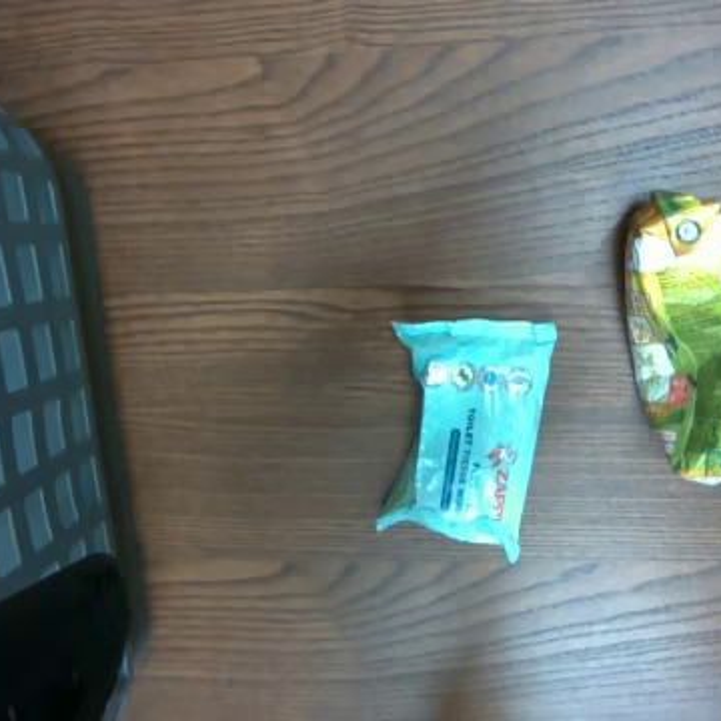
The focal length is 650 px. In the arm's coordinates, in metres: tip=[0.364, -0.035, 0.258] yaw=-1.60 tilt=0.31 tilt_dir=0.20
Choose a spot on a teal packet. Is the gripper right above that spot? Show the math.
Teal packet: pixel (481, 359)
Where the gripper would land: (490, 353)
Gap right in the picture ~ -0.005 m
Gap up in the picture ~ -0.003 m
Picture right, in the arm's axes = (cos(yaw), sin(yaw)) = (cos(-1.60), sin(-1.60)) = (-0.029, -1.000)
Picture up, in the arm's axes = (-sin(yaw), cos(yaw)) = (1.000, -0.029)
Move = gap right * picture right + gap up * picture up = -0.005 * (-0.029, -1.000) + (-0.003) * (1.000, -0.029) = (-0.003, 0.005) m
Target = tip + move = (0.364, -0.035) + (-0.003, 0.005) = (0.361, -0.030) m
Length of the move = sqrt((-0.003)**2 + 0.005**2) = 0.006 m
Lined up (within 0.02 m)? 0.006 < 0.02, so yes
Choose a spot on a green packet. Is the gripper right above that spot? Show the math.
Green packet: pixel (689, 263)
Where the gripper would land: (490, 353)
Gap right in the picture ~ 0.089 m
Gap up in the picture ~ 0.049 m
Picture right, in the arm's axes = (cos(yaw), sin(yaw)) = (cos(-1.60), sin(-1.60)) = (-0.029, -1.000)
Picture up, in the arm's axes = (-sin(yaw), cos(yaw)) = (1.000, -0.029)
Move = gap right * picture right + gap up * picture up = 0.089 * (-0.029, -1.000) + 0.049 * (1.000, -0.029) = (0.046, -0.090) m
Target = tip + move = (0.364, -0.035) + (0.046, -0.090) = (0.410, -0.125) m
Length of the move = sqrt(0.046**2 + (-0.090)**2) = 0.101 m
Lined up (within 0.02 m)? 0.101 >= 0.02, so no
